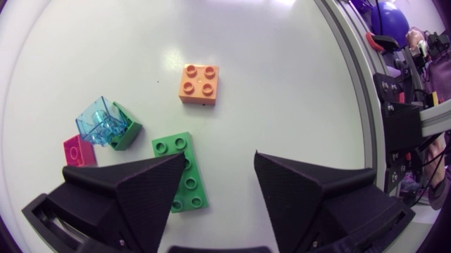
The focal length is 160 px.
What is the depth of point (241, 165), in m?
0.14
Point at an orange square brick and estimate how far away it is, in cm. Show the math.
Location: (198, 91)
Edge pixels: (180, 82), (216, 85)
Span in pixels = √((216 − 180)² + (85 − 82)²) = 36 px
Physical span ≈ 3.0 cm
Distance = focal length × physical span / span in pixels = 160 × 3.0 / 36 = 13.3 cm
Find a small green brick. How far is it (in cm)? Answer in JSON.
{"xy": [190, 199], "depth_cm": 11.1}
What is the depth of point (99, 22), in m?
0.17
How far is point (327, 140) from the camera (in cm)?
14.5
